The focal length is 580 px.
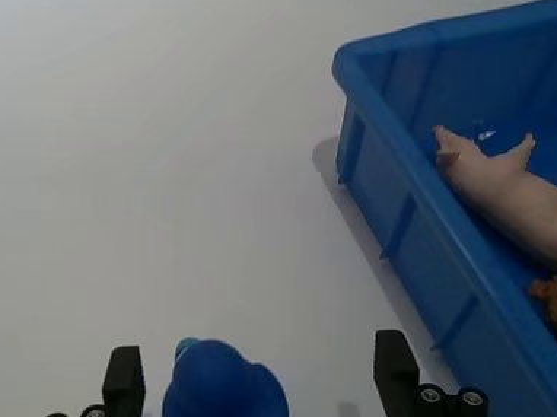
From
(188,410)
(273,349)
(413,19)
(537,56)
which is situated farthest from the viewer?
(413,19)

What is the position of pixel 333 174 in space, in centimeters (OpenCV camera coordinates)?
(2.7, -1.8, 29.1)

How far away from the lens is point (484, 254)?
19.0 cm

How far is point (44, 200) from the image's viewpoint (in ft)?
0.855

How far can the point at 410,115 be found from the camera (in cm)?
28.7

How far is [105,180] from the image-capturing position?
0.272 metres

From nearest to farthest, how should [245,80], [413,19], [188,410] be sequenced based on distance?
1. [188,410]
2. [245,80]
3. [413,19]

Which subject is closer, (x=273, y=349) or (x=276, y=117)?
(x=273, y=349)

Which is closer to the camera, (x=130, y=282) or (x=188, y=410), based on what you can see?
(x=188, y=410)

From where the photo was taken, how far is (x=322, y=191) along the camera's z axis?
0.933 ft

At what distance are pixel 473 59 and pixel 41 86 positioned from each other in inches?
8.81

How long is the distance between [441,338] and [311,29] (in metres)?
0.210

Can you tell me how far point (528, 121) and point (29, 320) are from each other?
0.889 feet

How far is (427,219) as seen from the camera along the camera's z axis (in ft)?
0.667

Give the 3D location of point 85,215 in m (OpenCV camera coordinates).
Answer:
(-0.089, 0.003, 0.259)

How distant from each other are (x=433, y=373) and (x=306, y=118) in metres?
0.143

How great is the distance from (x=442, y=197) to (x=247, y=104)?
14.4cm

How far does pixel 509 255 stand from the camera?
269mm

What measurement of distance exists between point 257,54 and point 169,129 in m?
0.080

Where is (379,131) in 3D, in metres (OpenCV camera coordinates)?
(0.038, -0.029, 0.219)

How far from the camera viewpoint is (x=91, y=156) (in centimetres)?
27.9

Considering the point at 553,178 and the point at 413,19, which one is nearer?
the point at 553,178

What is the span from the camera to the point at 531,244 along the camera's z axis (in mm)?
256
